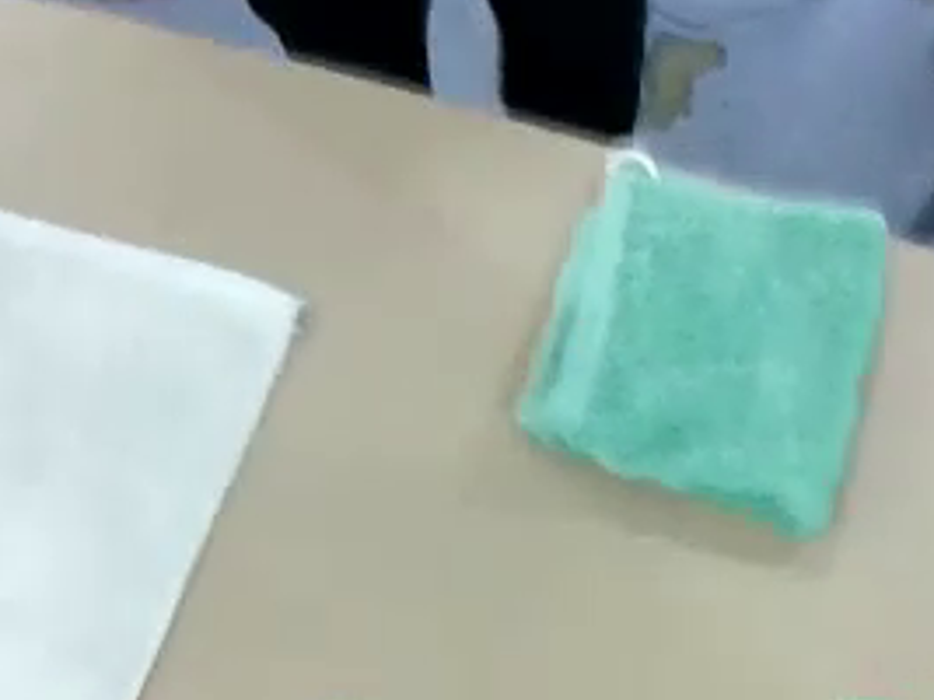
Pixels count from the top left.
Is the green towel near 708,341 narrow enough for a parallel gripper with a 290 mm stroke? Answer in JSON.
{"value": true}

To be horizontally centred in the wrist-camera photo, does the green towel near 708,341 need to move right or left? Answer in JSON.
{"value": "left"}

